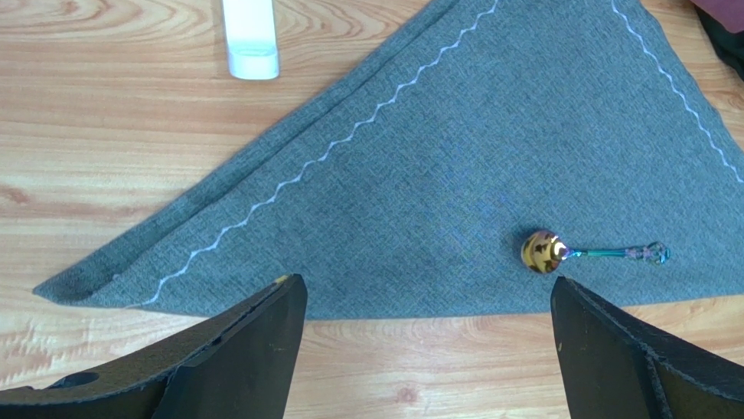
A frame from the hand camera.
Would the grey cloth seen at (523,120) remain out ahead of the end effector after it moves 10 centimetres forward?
yes

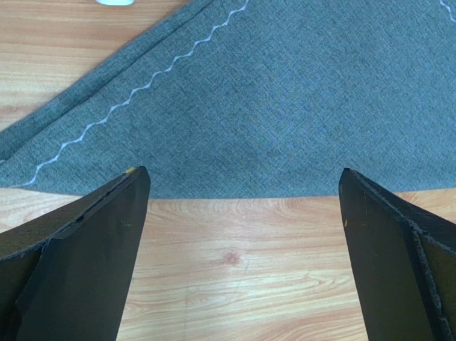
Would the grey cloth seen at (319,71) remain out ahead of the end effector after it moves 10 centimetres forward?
yes

